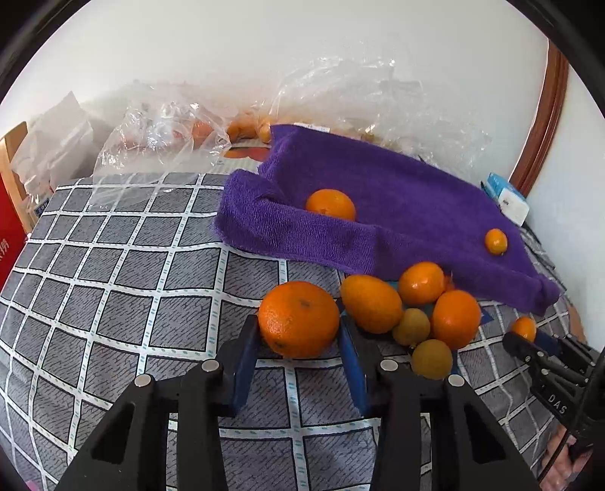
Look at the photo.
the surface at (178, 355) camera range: 105 millimetres
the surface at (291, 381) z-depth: 110 millimetres
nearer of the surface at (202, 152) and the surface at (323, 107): the surface at (202, 152)
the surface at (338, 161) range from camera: 282 millimetres
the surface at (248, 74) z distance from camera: 308 millimetres
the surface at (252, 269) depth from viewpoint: 157 millimetres
